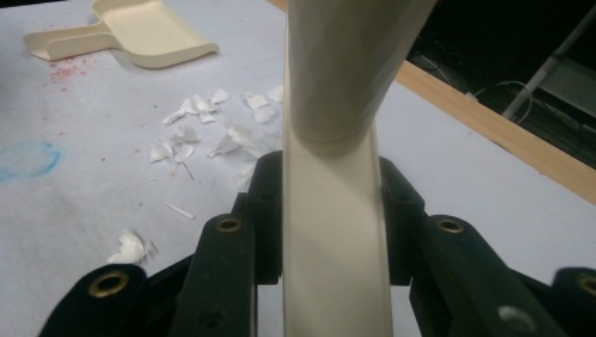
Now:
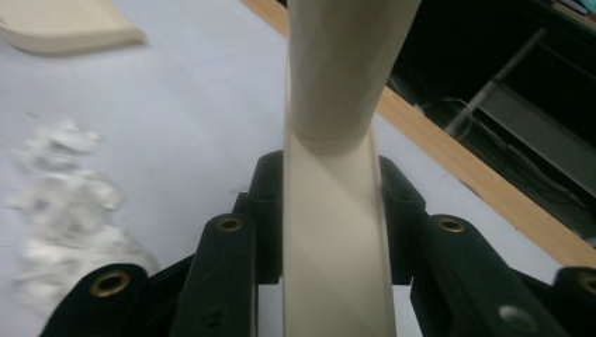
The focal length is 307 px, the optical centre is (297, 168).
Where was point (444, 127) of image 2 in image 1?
[502, 111]
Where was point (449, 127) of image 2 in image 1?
[507, 111]
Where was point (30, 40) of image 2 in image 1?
[147, 59]
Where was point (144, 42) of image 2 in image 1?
[217, 53]
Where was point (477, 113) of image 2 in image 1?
[539, 93]
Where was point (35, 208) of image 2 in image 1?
[165, 161]
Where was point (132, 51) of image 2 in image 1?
[210, 59]
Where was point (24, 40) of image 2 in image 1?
[144, 59]
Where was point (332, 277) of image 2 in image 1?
moved
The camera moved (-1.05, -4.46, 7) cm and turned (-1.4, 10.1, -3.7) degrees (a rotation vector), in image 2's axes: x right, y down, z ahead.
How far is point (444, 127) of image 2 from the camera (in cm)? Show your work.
In image 1: (502, 111)
Lens distortion: small
Corrected for the turn = (502, 111) rotated by (1.4, -10.1, 3.7) degrees = (435, 119)
Disparity in x = 435 - 444 = -9 px, too small to triangulate
Depth: about 156.5 cm
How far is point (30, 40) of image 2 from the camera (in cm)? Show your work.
In image 1: (147, 59)
Lens distortion: small
Corrected for the turn = (147, 59) rotated by (1.4, -10.1, 3.7) degrees = (80, 25)
Disparity in x = 80 - 30 = 50 px
Pixels from centre = 80 - 297 = -217 px
Depth = (focal length * move right - pixels from centre * move ahead) / disparity = (307 * (-1.05) - (-217) * 7) / 50 = (-322.35 - (-1519)) / 50 = 1196.65 / 50 = 23.9 cm
